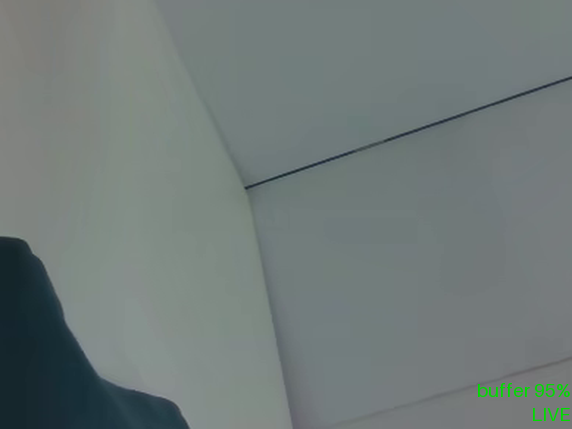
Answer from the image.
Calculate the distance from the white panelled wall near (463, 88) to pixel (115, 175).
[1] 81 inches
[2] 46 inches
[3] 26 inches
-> [3]
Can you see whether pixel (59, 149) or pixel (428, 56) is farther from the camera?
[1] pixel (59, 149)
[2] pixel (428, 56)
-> [2]
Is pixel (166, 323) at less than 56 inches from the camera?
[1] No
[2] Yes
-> [2]
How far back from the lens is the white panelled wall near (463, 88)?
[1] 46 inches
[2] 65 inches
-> [1]
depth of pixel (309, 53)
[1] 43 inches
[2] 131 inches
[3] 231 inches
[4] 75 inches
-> [1]
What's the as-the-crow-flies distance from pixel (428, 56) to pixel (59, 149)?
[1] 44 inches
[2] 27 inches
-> [2]
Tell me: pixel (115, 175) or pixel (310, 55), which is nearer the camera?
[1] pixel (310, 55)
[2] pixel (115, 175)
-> [2]
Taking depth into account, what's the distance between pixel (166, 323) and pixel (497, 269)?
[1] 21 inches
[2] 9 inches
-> [1]
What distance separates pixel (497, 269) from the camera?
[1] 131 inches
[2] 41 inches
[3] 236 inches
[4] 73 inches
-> [2]
